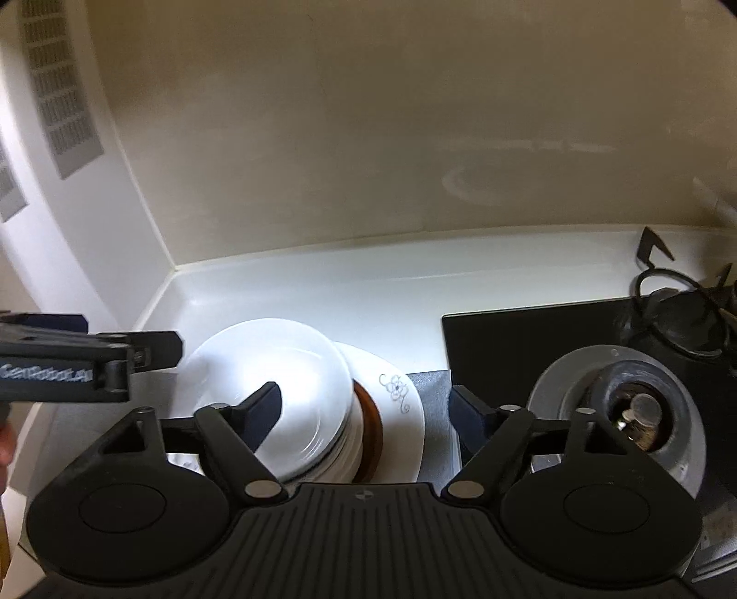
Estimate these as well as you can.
Give me the range from the camera to the brown dish at pixel (x=371, y=429). Use a full sentence.
Answer: The distance between the camera and the brown dish at pixel (x=371, y=429) comes out to 0.252 metres.
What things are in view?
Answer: There are stacked dishes, a black stove with a round burner, a beige wall, a white ledge and a black gripper.
The wide white plate at pixel (x=401, y=406) from the brown dish at pixel (x=371, y=429), distance? Use a full sentence.
Answer: The actual distance between the wide white plate at pixel (x=401, y=406) and the brown dish at pixel (x=371, y=429) is close to 0.030 metres.
How far is the wide white plate at pixel (x=401, y=406) from where the picture was taken? Use a full sentence.
Answer: The depth of the wide white plate at pixel (x=401, y=406) is 0.263 metres.
How far off is the round burner at pixel (x=636, y=415) from whoever took this picture? Use a full sentence.
Answer: The distance between the camera and the round burner at pixel (x=636, y=415) comes out to 0.196 metres.
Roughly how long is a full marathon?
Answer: About 42 kilometres.
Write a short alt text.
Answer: A black robotic gripper faces a stack of dishes beside a black stovetop.
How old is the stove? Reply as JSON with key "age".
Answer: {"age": "can't tell from the photo"}
